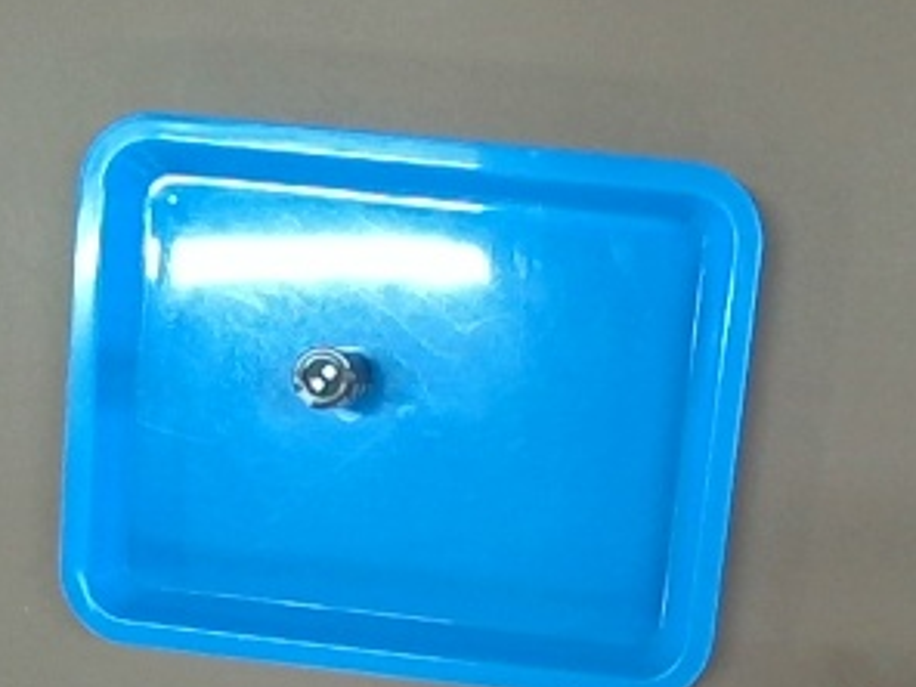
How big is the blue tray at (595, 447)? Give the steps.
Real size ≈ 33.3 cm
Edge pixels: (69, 371), (740, 441)
Apparent size = sqrt((740 - 69)^2 + (441 - 371)^2) = 675 px
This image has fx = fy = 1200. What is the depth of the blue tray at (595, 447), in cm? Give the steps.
Distance = focal length * real size / apparent size = 1200 * 33.3 / 675 = 59.2 cm
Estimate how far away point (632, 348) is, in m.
0.60
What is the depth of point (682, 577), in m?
0.60
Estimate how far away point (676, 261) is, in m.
0.59
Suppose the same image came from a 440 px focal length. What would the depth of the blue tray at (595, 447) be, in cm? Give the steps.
Distance = focal length * real size / apparent size = 440 * 33.3 / 675 = 21.7 cm
